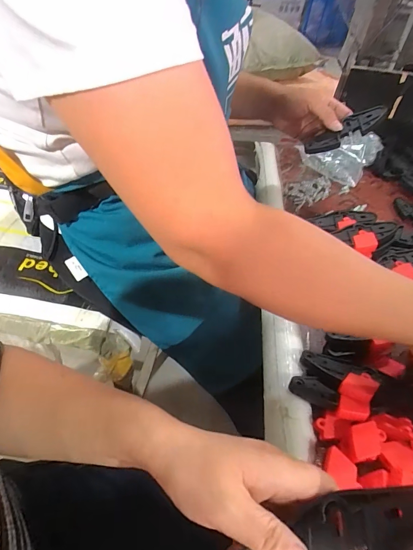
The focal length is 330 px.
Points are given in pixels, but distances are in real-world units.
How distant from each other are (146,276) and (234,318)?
156mm

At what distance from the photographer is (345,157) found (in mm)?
648

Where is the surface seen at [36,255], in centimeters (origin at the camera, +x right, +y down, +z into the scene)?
(-28.8, -3.3, 56.6)

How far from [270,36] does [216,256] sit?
1.428m

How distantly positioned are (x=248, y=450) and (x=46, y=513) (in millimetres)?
280

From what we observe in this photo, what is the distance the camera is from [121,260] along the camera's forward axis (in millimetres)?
434

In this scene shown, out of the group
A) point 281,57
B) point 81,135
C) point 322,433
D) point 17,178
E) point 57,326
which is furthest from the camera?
point 281,57

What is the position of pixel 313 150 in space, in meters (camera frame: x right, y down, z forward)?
(0.159, -0.185, 0.497)

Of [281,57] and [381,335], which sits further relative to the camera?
[281,57]

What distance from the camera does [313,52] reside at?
4.529ft

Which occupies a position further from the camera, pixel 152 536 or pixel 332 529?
pixel 152 536

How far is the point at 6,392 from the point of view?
10.35 inches

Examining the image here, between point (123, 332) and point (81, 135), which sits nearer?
point (81, 135)

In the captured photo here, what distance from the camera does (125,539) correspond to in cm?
35.5

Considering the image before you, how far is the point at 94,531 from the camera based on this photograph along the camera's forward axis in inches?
14.06

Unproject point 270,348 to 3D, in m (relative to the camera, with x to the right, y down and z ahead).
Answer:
(0.077, 0.089, 0.402)

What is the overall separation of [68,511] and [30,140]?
0.395 metres

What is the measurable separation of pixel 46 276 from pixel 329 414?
447mm

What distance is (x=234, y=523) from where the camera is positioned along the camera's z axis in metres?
0.198

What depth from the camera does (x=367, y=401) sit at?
33.6 cm

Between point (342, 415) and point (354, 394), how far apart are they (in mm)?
24

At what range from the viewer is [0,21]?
20.7 cm

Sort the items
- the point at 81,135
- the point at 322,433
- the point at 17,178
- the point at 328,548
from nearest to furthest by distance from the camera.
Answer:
1. the point at 328,548
2. the point at 81,135
3. the point at 322,433
4. the point at 17,178
